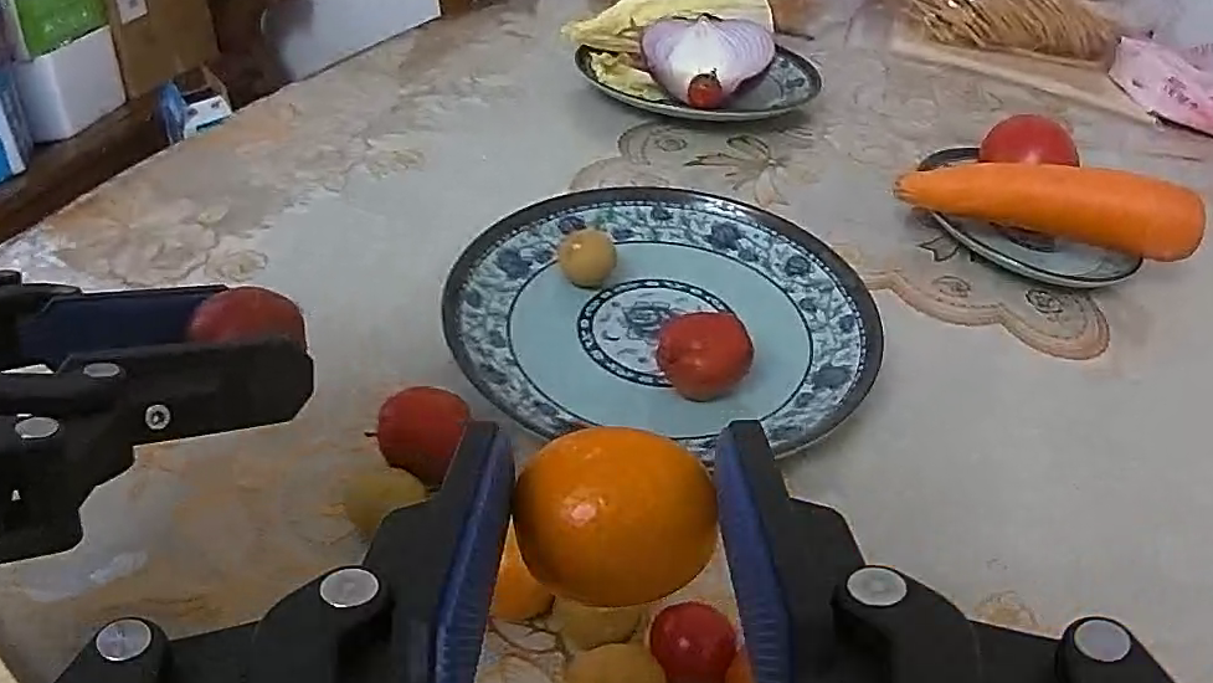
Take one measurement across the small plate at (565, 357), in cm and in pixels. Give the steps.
Actual size ≈ 17.5 cm
Edge pixels: (443, 295), (882, 342)
Size in the image = √((882 − 443)² + (342 − 295)²) = 442 px
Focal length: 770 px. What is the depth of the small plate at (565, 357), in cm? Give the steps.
Depth = focal length × actual size / size in the image = 770 × 17.5 / 442 = 30.5 cm
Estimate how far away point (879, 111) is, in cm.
53.6
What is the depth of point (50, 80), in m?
1.245
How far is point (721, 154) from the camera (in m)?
0.457
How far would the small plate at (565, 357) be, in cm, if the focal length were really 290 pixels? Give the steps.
Depth = focal length × actual size / size in the image = 290 × 17.5 / 442 = 11.5 cm
